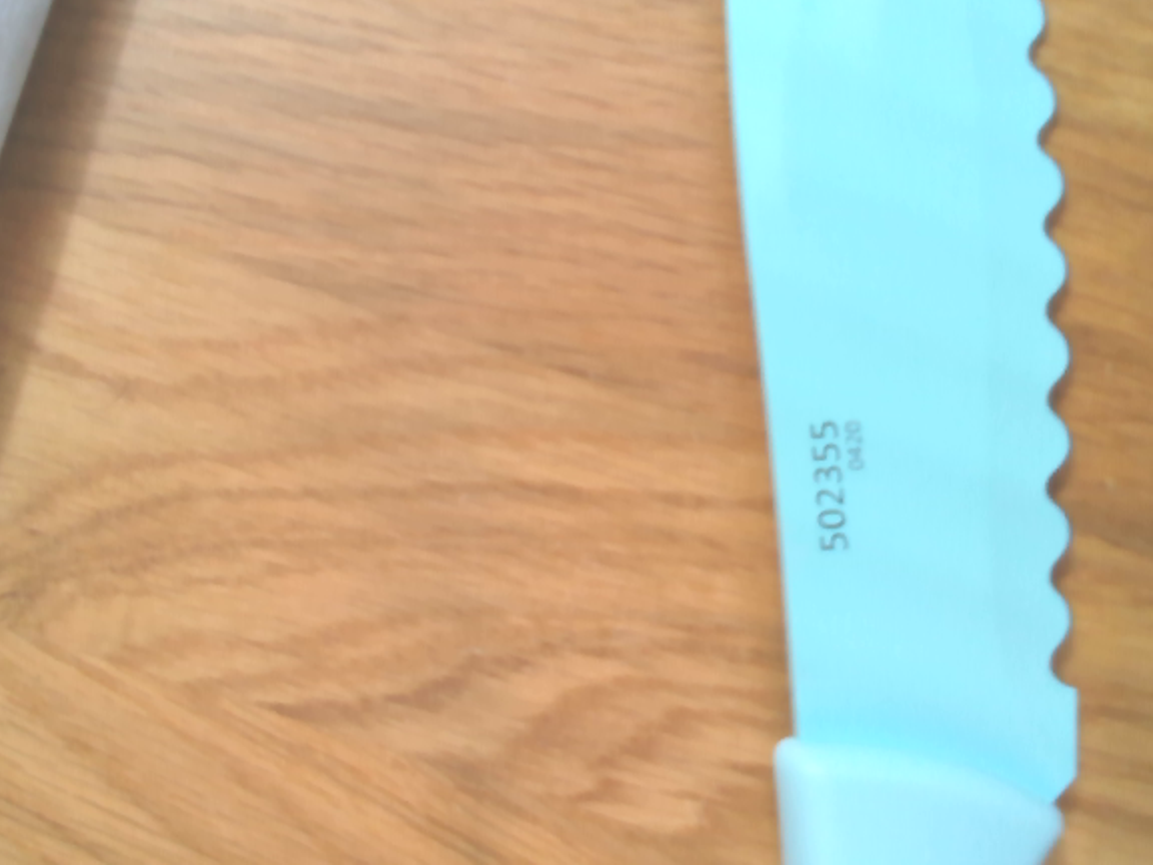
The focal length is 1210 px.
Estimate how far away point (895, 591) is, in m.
0.13
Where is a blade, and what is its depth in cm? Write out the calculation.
Position in the image: (901, 185)
Opposite edges: (763, 363), (1062, 337)
Size in the image = √((1062 − 763)² + (363 − 337)²) = 300 px
Actual size ≈ 3.4 cm
Distance = focal length × actual size ÷ size in the image = 1210 × 3.4 ÷ 300 = 13.7 cm
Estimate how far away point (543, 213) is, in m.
0.14
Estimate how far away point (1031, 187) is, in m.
0.14
